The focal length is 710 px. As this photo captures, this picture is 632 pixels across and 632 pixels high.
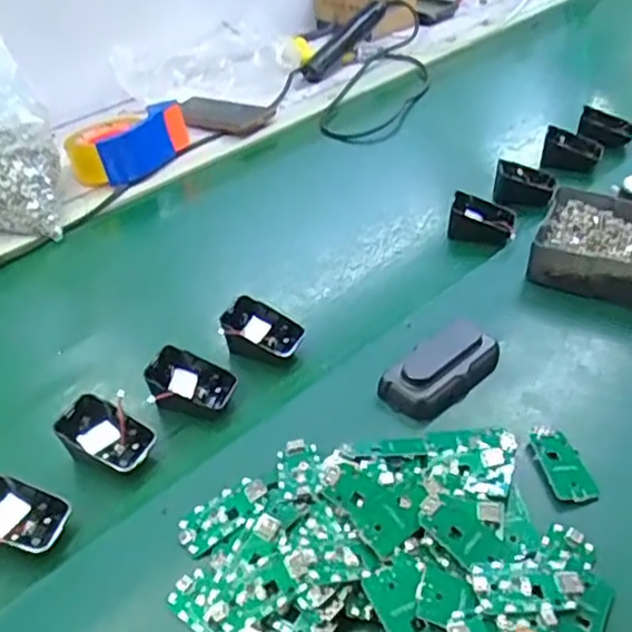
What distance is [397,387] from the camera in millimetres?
557

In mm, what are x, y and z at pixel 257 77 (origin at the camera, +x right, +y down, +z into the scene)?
(-94, -385, 1137)

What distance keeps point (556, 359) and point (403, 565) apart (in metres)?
0.251

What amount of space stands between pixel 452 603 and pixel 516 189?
51.2 centimetres

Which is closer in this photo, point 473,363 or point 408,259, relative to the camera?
point 473,363

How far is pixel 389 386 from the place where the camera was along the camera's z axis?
22.04 inches

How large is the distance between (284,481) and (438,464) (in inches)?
4.35

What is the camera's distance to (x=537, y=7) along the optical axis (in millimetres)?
1393

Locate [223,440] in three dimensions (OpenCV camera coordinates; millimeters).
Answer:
(-74, 99, 564)

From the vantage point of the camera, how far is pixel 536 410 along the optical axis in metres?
0.562

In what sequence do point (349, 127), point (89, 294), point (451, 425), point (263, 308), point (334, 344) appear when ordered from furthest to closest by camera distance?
point (349, 127) → point (89, 294) → point (334, 344) → point (263, 308) → point (451, 425)

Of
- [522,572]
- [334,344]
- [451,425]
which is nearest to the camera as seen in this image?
[522,572]

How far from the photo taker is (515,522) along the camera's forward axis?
1.560 ft

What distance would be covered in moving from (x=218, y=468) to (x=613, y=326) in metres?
0.367

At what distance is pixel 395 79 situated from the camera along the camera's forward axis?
3.602ft

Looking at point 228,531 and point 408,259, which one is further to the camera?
point 408,259

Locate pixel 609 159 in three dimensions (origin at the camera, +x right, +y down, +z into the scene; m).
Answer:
(0.354, -0.189, 0.864)

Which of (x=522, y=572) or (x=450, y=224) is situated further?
(x=450, y=224)

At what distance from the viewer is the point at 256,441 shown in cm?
56.2

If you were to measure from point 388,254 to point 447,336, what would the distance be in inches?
6.73

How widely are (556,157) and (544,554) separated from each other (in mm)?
548

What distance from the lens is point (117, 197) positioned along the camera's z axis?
0.855m

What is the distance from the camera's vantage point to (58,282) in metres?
0.804
